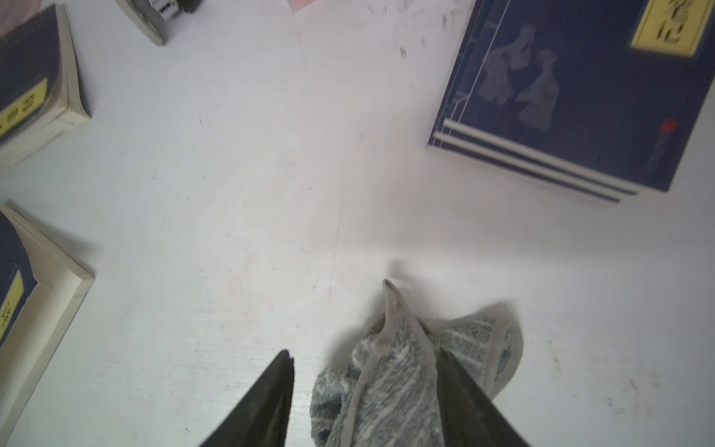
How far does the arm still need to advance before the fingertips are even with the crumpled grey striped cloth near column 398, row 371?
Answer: About 2 centimeters along the axis.
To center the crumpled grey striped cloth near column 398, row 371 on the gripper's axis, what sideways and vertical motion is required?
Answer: Move 2 centimeters to the right and 4 centimeters down.
